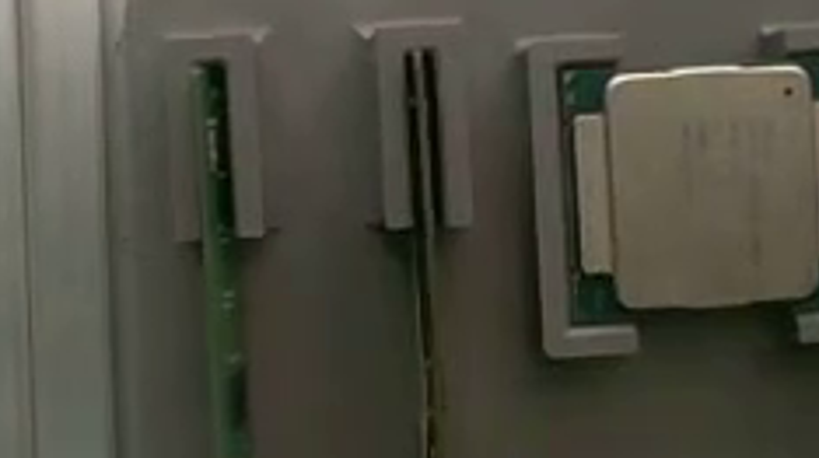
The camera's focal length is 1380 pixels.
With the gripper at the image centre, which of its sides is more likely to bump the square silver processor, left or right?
right
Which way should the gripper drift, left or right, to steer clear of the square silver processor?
left
